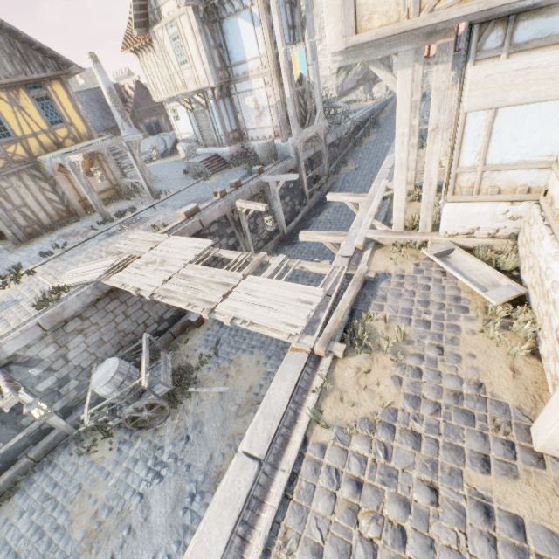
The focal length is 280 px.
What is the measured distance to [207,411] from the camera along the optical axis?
26.4 ft

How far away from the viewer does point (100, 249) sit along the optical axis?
10766 millimetres

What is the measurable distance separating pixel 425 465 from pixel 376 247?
4.77 metres

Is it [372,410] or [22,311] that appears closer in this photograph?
[372,410]

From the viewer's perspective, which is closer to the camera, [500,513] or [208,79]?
[500,513]

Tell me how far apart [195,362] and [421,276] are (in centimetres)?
756

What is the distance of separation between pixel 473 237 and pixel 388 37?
4.12 metres

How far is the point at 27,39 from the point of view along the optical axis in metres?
11.7

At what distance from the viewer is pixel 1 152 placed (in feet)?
40.4

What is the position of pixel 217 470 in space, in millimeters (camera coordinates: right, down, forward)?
(-1512, 4620, 6766)

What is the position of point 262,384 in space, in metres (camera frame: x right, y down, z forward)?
(-0.51, 3.14, 8.35)

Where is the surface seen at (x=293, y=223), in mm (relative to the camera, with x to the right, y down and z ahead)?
(754, -3137, 15562)

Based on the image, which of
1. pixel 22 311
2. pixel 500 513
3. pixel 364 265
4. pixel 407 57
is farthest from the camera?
pixel 22 311

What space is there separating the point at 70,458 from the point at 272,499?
25.3ft

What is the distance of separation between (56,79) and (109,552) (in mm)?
18276

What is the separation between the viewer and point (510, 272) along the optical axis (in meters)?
5.35

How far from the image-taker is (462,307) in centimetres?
494

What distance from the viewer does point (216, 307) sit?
235 inches

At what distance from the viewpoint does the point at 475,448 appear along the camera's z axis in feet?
10.8

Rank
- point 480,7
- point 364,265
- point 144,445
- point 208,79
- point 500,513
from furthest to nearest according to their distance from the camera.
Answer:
1. point 208,79
2. point 144,445
3. point 364,265
4. point 480,7
5. point 500,513

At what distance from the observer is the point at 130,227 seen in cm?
1199

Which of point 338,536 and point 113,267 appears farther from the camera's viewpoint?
point 113,267

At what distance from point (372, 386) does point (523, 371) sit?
204 cm
